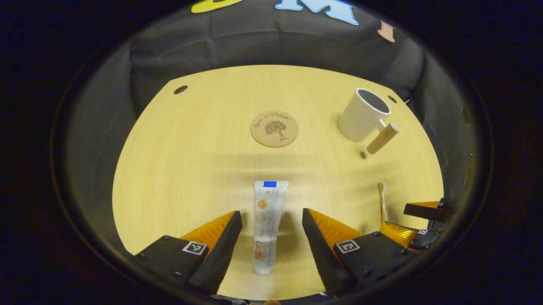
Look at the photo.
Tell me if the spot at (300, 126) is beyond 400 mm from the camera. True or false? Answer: False
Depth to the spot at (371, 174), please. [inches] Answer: Around 8.4 in
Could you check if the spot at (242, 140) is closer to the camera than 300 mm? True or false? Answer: True
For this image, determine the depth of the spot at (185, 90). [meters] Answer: Around 0.329 m
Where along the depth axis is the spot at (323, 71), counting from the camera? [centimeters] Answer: Around 42.7 cm
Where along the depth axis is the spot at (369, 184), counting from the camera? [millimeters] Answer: Around 203 mm
